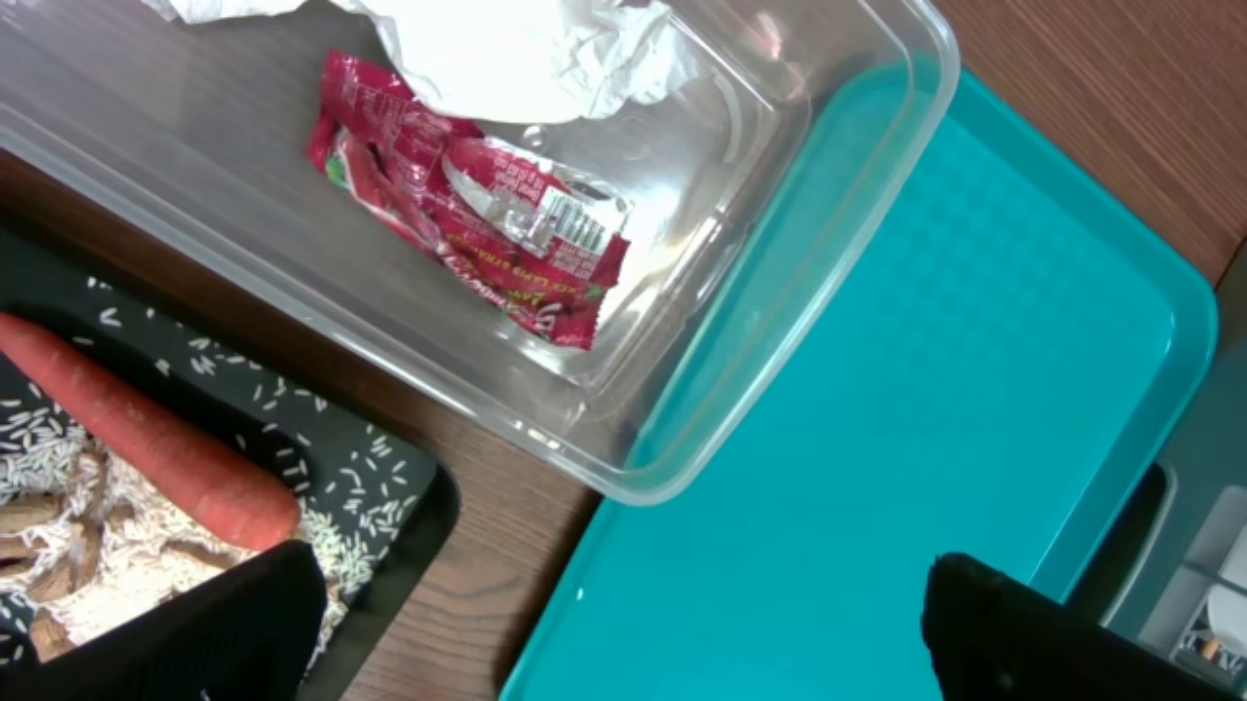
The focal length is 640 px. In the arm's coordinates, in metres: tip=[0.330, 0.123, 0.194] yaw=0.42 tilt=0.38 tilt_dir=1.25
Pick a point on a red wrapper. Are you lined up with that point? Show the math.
Red wrapper: at (513, 217)
Spot straight below the gripper: (507, 350)
Offset right in the image ~ 0.003 m
Offset up in the image ~ 0.058 m
Image right, in the arm's axes = (cos(yaw), sin(yaw)) = (cos(0.42), sin(0.42)) = (0.913, 0.408)
Image up, in the arm's axes = (-sin(yaw), cos(yaw)) = (-0.408, 0.913)
Move = offset right * image right + offset up * image up = 0.003 * (0.913, 0.408) + 0.058 * (-0.408, 0.913) = (-0.021, 0.054) m
New position = tip + move = (0.330, 0.123) + (-0.021, 0.054) = (0.309, 0.177) m
Length of the move = sqrt((-0.021)**2 + 0.054**2) = 0.058 m
Lined up (within 0.02 m)? 0.058 >= 0.02, so no
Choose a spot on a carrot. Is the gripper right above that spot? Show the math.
Carrot: at (215, 485)
Spot straight below the gripper: (507, 350)
Offset right in the image ~ -0.114 m
Offset up in the image ~ -0.047 m
Image right, in the arm's axes = (cos(yaw), sin(yaw)) = (cos(0.42), sin(0.42)) = (0.913, 0.408)
Image up, in the arm's axes = (-sin(yaw), cos(yaw)) = (-0.408, 0.913)
Move = offset right * image right + offset up * image up = -0.114 * (0.913, 0.408) + (-0.047) * (-0.408, 0.913) = (-0.085, -0.089) m
New position = tip + move = (0.330, 0.123) + (-0.085, -0.089) = (0.245, 0.034) m
Length of the move = sqrt((-0.085)**2 + (-0.089)**2) = 0.123 m
Lined up (within 0.02 m)? 0.123 >= 0.02, so no
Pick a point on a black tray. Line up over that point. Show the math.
Black tray: at (53, 293)
Spot straight below the gripper: (507, 350)
Offset right in the image ~ -0.169 m
Offset up in the image ~ 0.027 m
Image right, in the arm's axes = (cos(yaw), sin(yaw)) = (cos(0.42), sin(0.42)) = (0.913, 0.408)
Image up, in the arm's axes = (-sin(yaw), cos(yaw)) = (-0.408, 0.913)
Move = offset right * image right + offset up * image up = -0.169 * (0.913, 0.408) + 0.027 * (-0.408, 0.913) = (-0.165, -0.044) m
New position = tip + move = (0.330, 0.123) + (-0.165, -0.044) = (0.165, 0.079) m
Length of the move = sqrt((-0.165)**2 + (-0.044)**2) = 0.171 m
Lined up already (within 0.02 m)? 0.171 >= 0.02, so no
